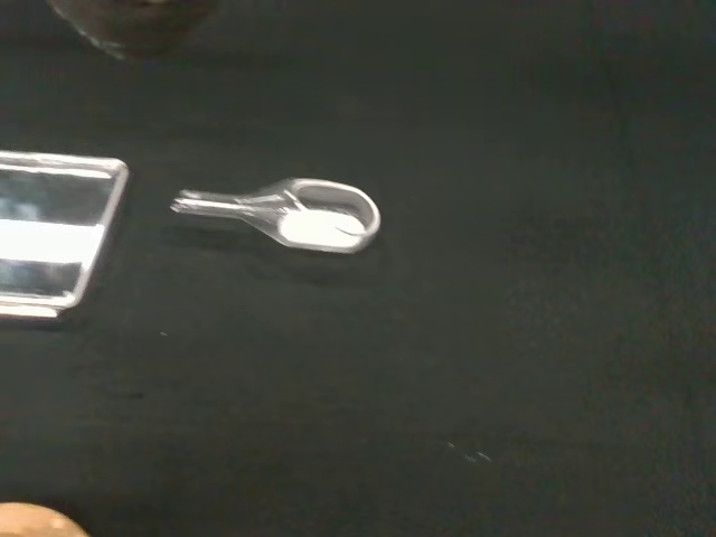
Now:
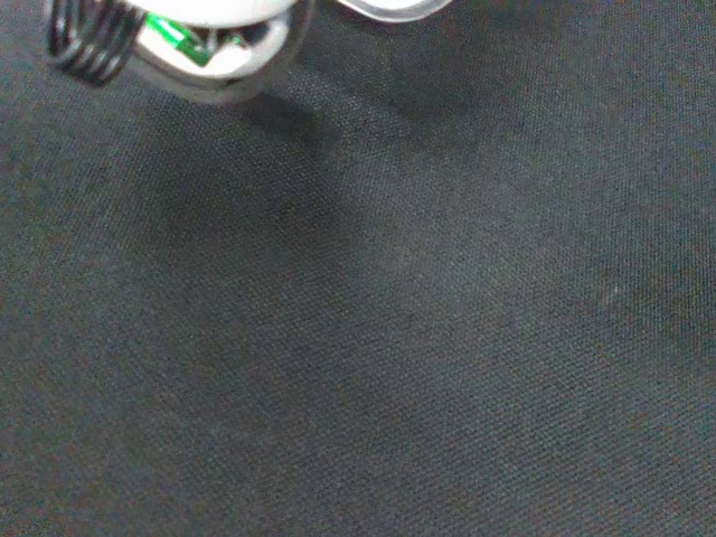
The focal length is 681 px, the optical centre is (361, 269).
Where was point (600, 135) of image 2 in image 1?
[433, 297]
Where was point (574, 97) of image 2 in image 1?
[422, 282]
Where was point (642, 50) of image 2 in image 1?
[449, 257]
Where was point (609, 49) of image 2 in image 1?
[435, 259]
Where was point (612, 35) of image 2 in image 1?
[436, 252]
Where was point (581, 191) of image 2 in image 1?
[427, 321]
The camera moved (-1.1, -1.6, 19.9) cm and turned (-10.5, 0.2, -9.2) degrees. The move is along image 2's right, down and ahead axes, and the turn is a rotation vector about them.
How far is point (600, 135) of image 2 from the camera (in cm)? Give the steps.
Match in image 1: (433, 297)
Lens distortion: small
With the camera's turn undone = (433, 297) rotated by (10.5, -0.2, 9.2) degrees = (436, 183)
Shift in x = 436 - 600 = -164 px
Pixels from centre = 436 - 361 = 75 px
Depth = (focal length * move right - pixels from centre * move ahead) / shift = (681 * (-1.1) - 75 * 19.9) / (-164) = (-749.1 - 1492.5) / (-164) = -2241.6 / (-164) = 13.7 cm
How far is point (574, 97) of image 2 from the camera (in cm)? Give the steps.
Match in image 1: (422, 282)
Lens distortion: small
With the camera's turn undone = (422, 282) rotated by (10.5, -0.2, 9.2) degrees = (428, 166)
Shift in x = 428 - 574 = -146 px
Pixels from centre = 428 - 361 = 67 px
Depth = (focal length * move right - pixels from centre * move ahead) / shift = (681 * (-1.1) - 67 * 19.9) / (-146) = (-749.1 - 1333.3) / (-146) = -2082.4 / (-146) = 14.3 cm
